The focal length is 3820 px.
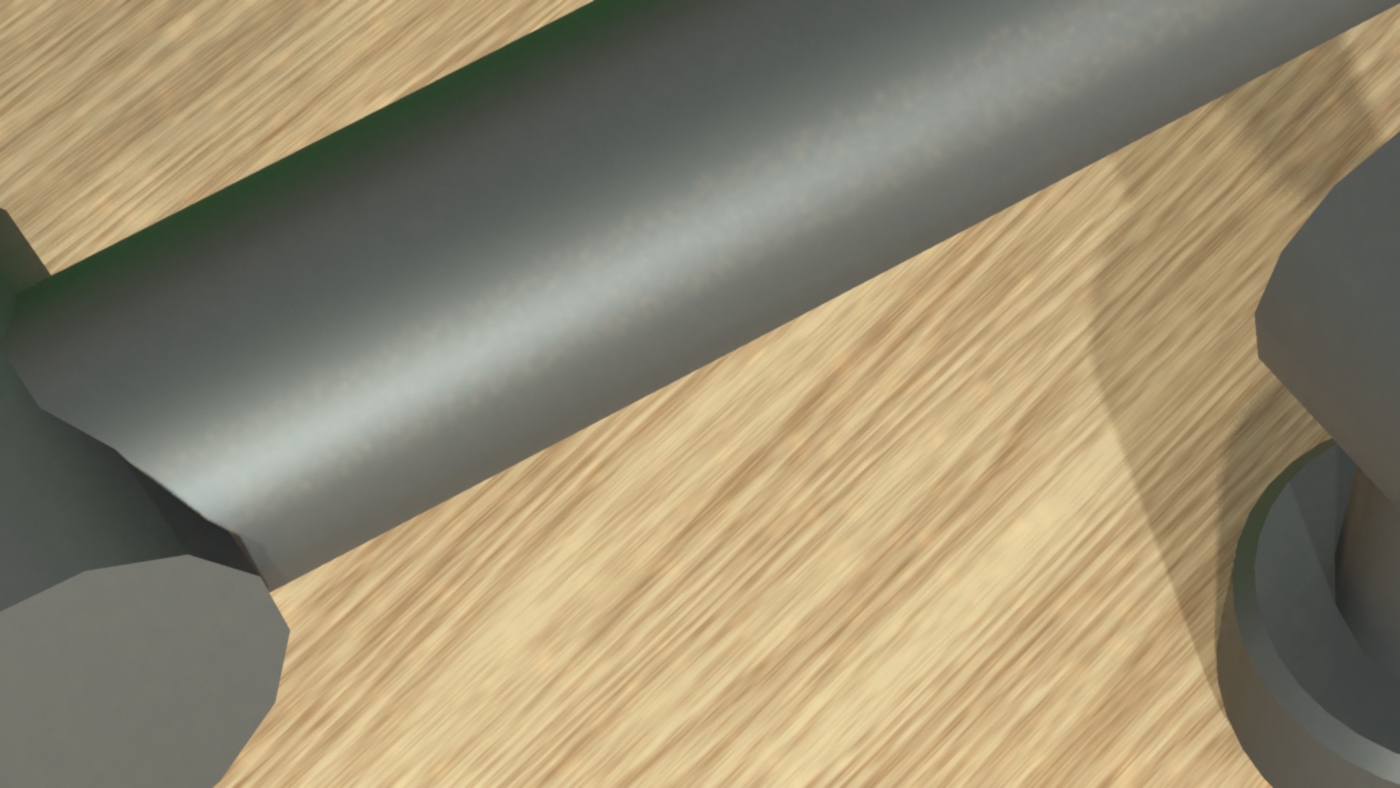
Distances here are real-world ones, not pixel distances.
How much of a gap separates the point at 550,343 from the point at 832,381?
0.314 metres

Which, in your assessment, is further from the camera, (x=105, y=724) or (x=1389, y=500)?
(x=1389, y=500)

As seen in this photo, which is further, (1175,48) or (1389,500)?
(1389,500)

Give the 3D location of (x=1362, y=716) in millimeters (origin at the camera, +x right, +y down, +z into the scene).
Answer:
(130, 63, 752)

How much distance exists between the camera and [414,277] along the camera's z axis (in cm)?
53.0

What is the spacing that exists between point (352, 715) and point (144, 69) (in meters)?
0.189

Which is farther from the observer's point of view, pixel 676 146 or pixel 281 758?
pixel 281 758

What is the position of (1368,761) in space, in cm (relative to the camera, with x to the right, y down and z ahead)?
(13.1, 7.2, 74.9)

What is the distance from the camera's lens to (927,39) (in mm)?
539

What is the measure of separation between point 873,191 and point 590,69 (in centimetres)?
4.4

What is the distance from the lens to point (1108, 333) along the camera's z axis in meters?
0.855

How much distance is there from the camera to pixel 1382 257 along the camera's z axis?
697 mm

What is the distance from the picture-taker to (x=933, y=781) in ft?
2.567

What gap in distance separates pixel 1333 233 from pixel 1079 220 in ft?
0.573

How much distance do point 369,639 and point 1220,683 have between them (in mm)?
178

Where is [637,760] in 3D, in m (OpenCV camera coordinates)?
(-0.013, 0.075, 0.785)

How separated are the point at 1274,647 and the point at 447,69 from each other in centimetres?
25.7

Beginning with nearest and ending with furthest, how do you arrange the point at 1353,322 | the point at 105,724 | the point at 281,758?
the point at 105,724 < the point at 1353,322 < the point at 281,758

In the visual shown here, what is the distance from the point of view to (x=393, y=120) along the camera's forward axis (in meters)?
0.545

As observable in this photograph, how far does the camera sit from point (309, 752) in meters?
0.785

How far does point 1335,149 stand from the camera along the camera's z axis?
2.918ft

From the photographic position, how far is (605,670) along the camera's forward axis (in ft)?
2.618

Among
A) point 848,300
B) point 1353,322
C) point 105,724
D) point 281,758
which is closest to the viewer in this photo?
point 105,724
